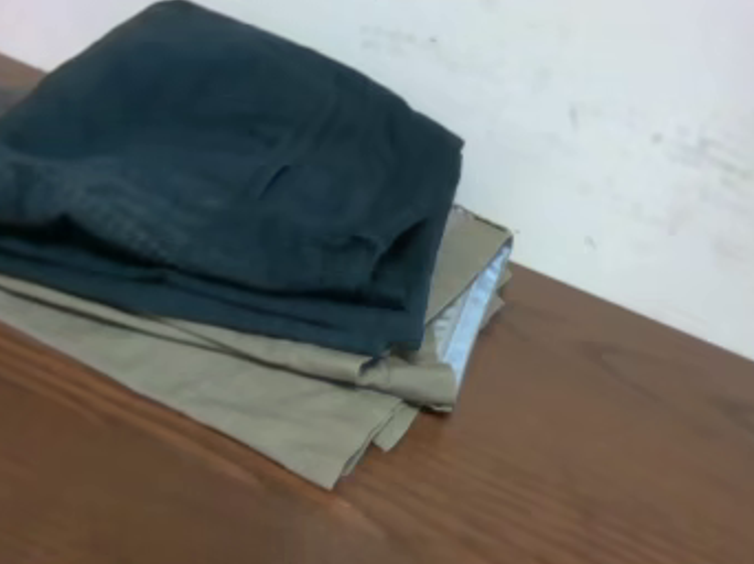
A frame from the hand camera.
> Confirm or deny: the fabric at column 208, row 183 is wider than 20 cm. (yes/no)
Yes.
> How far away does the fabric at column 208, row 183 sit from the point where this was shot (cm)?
41.7 cm.
